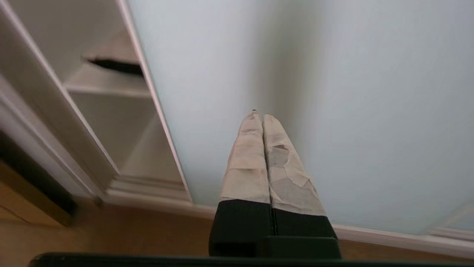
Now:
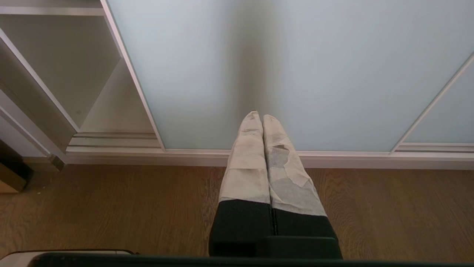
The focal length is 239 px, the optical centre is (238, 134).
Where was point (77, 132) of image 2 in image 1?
[117, 173]
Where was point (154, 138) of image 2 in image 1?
[185, 188]
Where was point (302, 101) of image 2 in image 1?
[327, 182]
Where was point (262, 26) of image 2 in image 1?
[294, 125]
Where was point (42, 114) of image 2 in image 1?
[92, 163]
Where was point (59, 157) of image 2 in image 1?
[100, 197]
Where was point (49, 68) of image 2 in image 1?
[103, 124]
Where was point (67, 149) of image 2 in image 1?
[107, 190]
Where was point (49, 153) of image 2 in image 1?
[93, 195]
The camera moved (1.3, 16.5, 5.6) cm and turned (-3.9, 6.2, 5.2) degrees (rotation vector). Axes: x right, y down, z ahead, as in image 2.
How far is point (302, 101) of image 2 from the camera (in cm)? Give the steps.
In image 1: (327, 182)
Lens distortion: small
With the camera's turn undone = (327, 182) rotated by (3.9, -6.2, -5.2) degrees = (301, 157)
Shift in y = 157 - 101 = 56 px
Pixels from centre = 157 - 134 = 23 px
Depth = (focal length · move down - pixels from centre · move ahead) / shift = (239 · 16.5 - 23 · 5.6) / 56 = (3943.5 - 128.8) / 56 = 3814.7 / 56 = 68.1 cm
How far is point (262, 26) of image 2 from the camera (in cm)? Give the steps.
In image 1: (294, 125)
Lens distortion: small
With the camera's turn undone = (294, 125) rotated by (3.9, -6.2, -5.2) degrees = (266, 105)
Shift in y = 105 - 26 = 79 px
Pixels from centre = 105 - 134 = -29 px
Depth = (focal length · move down - pixels from centre · move ahead) / shift = (239 · 16.5 - (-29) · 5.6) / 79 = (3943.5 - (-162.4)) / 79 = 4105.9 / 79 = 52.0 cm
